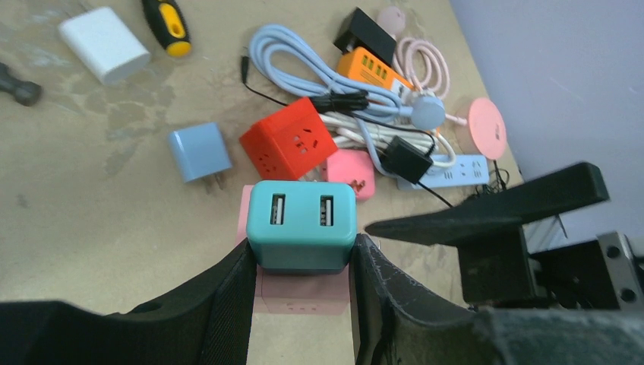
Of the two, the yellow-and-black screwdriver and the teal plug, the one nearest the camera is the teal plug.
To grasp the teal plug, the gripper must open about 0.040 metres.
